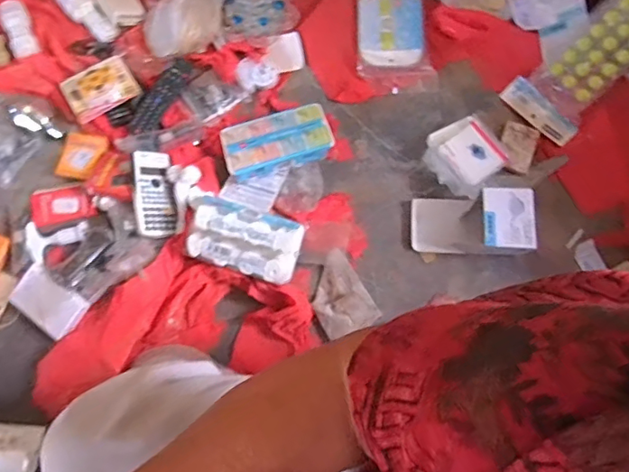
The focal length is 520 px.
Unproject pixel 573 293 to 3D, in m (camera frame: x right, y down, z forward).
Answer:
(0.141, 0.031, 0.288)

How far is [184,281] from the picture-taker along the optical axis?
2.962 feet

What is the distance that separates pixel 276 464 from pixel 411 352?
10.0 cm

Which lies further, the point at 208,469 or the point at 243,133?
the point at 243,133

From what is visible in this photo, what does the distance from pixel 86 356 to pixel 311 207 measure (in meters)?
0.43

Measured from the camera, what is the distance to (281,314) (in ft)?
2.83

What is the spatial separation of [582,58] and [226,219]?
2.317 ft

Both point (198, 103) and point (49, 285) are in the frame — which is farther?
point (198, 103)

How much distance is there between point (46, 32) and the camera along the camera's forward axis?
1.02 m

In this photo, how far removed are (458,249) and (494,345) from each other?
0.71 meters

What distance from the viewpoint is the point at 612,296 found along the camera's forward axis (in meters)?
0.28

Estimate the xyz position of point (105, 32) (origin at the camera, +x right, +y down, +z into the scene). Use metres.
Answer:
(-0.415, -0.403, 1.006)

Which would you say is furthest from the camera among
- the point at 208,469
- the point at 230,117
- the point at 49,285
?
the point at 230,117

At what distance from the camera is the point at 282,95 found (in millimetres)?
995

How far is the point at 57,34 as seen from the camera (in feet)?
3.35

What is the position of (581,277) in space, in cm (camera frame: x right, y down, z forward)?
(14.9, 2.2, 29.2)

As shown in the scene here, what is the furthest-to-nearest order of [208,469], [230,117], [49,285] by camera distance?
[230,117]
[49,285]
[208,469]

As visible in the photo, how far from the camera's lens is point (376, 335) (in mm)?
310

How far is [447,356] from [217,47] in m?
0.89

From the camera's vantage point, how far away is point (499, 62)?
95.0cm

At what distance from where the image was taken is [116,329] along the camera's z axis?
0.88 metres

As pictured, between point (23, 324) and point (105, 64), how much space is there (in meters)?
0.49

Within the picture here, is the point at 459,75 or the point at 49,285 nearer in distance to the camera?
the point at 49,285
